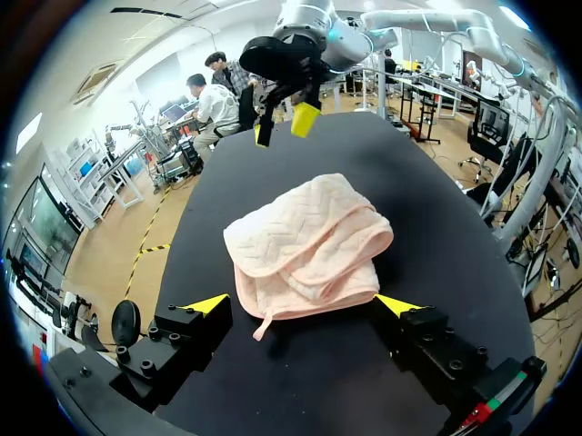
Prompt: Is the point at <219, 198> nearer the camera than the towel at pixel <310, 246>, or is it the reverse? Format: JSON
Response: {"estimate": "towel at pixel <310, 246>"}

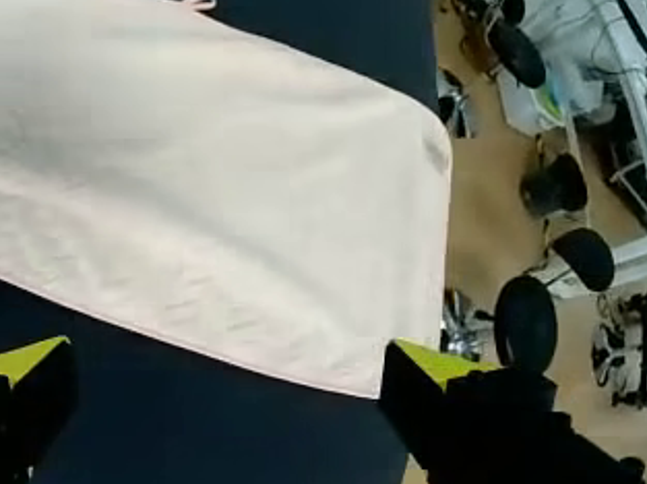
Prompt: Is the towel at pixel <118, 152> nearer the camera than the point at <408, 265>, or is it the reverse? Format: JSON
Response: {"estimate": "towel at pixel <118, 152>"}

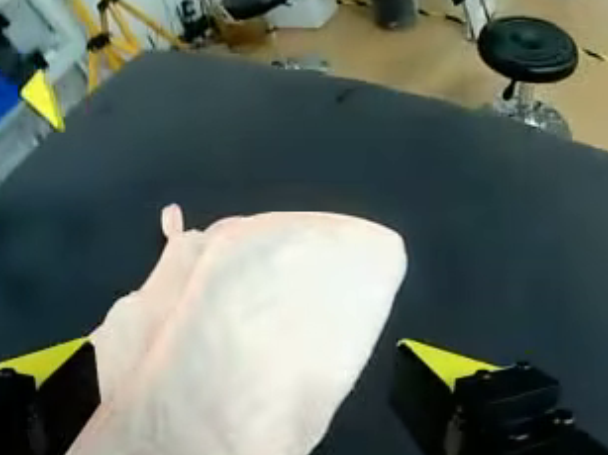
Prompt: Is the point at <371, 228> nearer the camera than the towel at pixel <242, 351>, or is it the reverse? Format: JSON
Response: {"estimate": "towel at pixel <242, 351>"}

